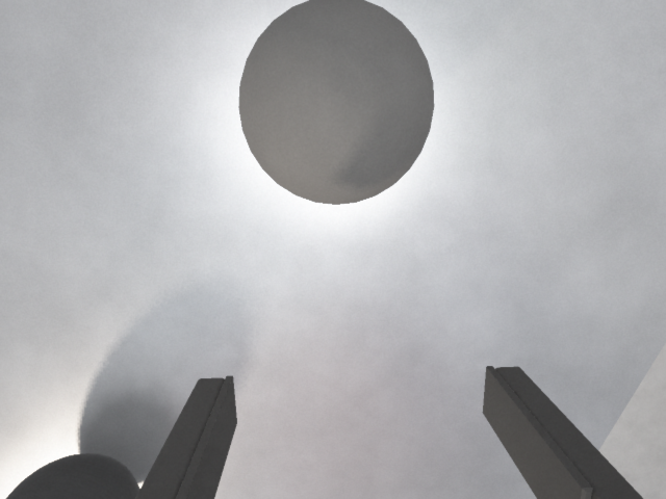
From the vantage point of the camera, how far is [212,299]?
0.633 ft

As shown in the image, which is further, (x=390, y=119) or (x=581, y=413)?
(x=581, y=413)

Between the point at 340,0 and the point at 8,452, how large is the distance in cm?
27.4

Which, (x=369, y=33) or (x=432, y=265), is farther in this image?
(x=432, y=265)

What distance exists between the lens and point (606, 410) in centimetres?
21.2

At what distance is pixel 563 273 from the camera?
0.192 meters

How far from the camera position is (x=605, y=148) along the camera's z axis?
0.176m

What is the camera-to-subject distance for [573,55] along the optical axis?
0.166 m

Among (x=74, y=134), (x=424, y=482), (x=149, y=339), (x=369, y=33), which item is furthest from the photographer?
(x=424, y=482)

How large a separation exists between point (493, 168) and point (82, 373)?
0.225 meters

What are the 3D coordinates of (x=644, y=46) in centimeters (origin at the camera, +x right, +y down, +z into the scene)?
(13.0, -8.5, 16.5)

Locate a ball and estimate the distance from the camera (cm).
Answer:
[336, 100], 10.6 cm

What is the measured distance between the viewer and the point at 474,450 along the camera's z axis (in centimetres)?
21.8

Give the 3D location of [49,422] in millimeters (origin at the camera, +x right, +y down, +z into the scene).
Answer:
(-151, 92, 210)

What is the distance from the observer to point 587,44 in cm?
16.5

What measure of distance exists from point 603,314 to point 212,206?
0.197 meters

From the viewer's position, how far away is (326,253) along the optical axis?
0.614ft

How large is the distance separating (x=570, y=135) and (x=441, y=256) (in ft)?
0.251
